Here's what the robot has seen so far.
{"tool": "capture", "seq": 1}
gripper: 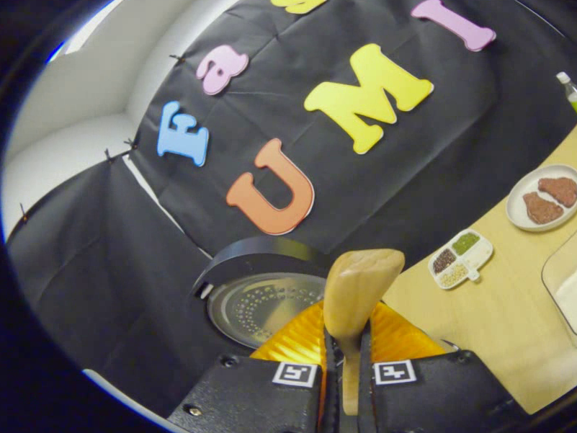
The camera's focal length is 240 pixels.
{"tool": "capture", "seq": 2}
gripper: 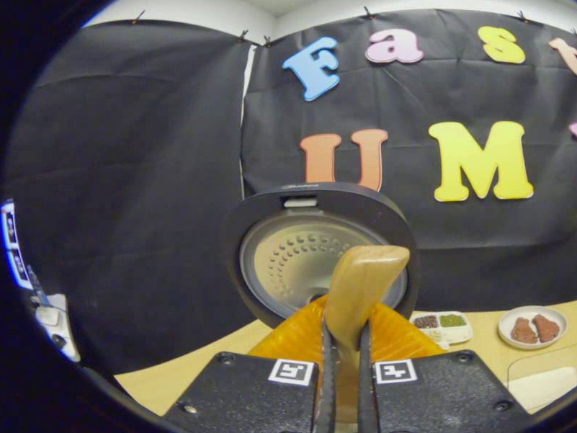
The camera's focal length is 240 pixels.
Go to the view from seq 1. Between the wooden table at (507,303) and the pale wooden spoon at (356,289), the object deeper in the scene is the wooden table.
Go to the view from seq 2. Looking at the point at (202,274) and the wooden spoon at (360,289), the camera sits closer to the wooden spoon at (360,289).
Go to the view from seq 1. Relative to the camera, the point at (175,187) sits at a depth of 0.958 metres.
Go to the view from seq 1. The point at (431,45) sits 0.451 metres from the camera.
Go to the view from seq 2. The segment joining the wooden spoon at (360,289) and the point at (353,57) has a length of 1.001 metres.
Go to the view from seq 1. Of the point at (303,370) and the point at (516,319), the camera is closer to the point at (303,370).
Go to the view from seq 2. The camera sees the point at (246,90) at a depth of 0.938 metres.
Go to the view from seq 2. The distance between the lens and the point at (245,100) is 0.942 metres.
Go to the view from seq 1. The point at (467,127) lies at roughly 0.510 metres from the camera.
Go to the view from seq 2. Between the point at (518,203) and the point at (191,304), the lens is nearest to the point at (518,203).
